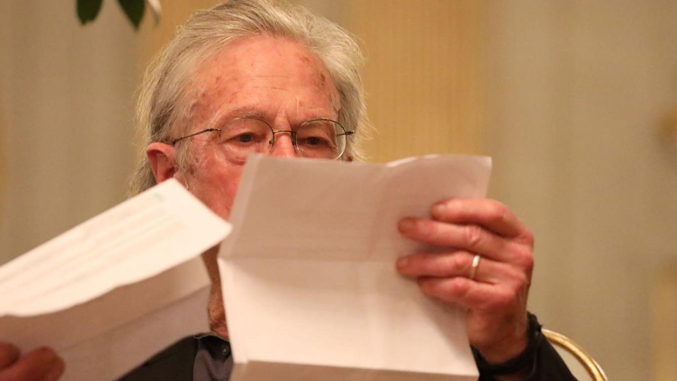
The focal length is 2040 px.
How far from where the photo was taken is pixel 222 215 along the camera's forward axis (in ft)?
12.6

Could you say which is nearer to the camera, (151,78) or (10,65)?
(151,78)

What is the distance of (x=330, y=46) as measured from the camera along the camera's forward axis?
4136 mm

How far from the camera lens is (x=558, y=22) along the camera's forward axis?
9689 millimetres

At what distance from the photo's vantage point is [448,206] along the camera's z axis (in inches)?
104

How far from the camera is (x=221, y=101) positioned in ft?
12.5

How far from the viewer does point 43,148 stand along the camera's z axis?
366 inches

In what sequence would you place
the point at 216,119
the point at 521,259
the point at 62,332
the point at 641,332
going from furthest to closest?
the point at 641,332 → the point at 216,119 → the point at 521,259 → the point at 62,332

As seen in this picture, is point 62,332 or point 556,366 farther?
point 556,366

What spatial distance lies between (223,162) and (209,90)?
0.17m

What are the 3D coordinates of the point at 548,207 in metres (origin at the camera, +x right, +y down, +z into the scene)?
(0.97, 0.08, 9.46)

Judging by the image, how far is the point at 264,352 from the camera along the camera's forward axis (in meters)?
2.46

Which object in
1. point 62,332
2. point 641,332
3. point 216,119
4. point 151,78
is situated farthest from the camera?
point 641,332

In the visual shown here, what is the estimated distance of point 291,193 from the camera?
250cm

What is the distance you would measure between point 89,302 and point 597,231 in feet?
24.3

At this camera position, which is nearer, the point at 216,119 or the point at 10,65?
the point at 216,119

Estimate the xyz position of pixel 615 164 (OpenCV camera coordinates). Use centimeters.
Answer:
(129, -12, 958)

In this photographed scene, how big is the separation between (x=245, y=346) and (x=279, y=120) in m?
1.32

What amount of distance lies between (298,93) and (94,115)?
569 cm

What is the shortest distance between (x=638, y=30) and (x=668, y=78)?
27cm

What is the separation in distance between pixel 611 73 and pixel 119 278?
25.2 feet

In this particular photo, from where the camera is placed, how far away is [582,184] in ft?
31.2

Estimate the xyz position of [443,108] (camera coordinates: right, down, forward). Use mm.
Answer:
(494, -385, 9615)
